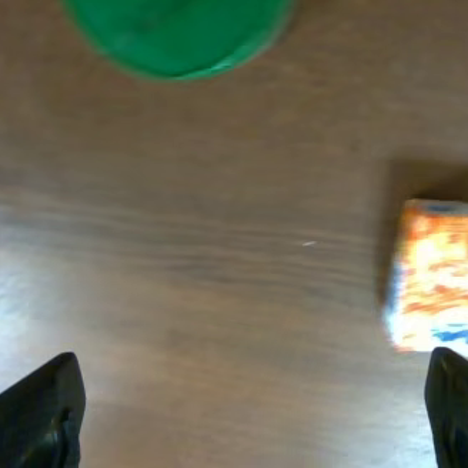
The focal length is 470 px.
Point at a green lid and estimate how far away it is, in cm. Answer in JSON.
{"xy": [181, 12], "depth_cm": 12.7}
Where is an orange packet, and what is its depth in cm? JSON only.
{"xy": [464, 248], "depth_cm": 20.4}
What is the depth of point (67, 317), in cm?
26.9
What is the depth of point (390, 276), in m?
0.241
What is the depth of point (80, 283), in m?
0.260
